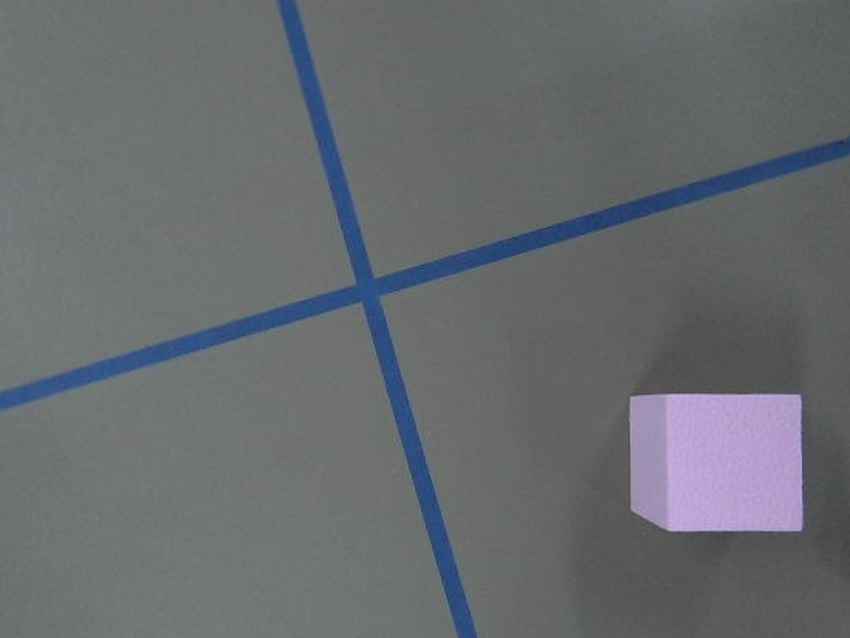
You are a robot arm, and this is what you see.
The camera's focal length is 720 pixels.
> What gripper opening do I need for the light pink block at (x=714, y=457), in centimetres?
7.9
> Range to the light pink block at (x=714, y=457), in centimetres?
32.0
